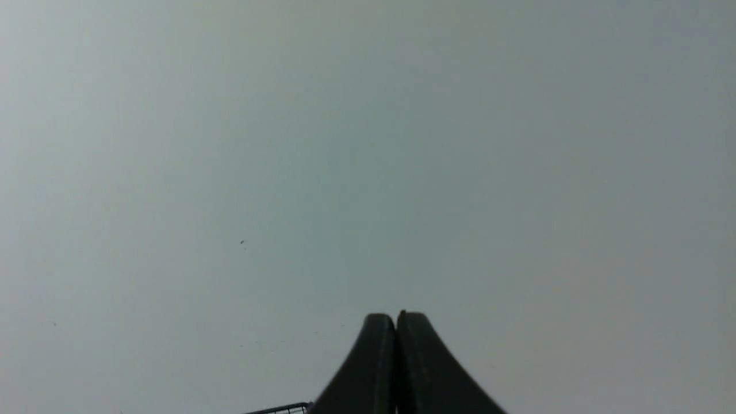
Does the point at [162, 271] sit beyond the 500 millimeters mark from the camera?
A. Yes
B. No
A.
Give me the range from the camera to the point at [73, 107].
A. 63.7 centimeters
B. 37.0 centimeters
A.
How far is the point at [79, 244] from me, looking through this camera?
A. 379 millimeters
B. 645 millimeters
B.
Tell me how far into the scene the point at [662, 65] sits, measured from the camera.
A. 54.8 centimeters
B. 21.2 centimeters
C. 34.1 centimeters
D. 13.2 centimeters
A.
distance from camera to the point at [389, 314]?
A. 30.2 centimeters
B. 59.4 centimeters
B.
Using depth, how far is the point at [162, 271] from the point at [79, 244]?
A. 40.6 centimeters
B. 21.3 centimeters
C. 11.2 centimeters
C.
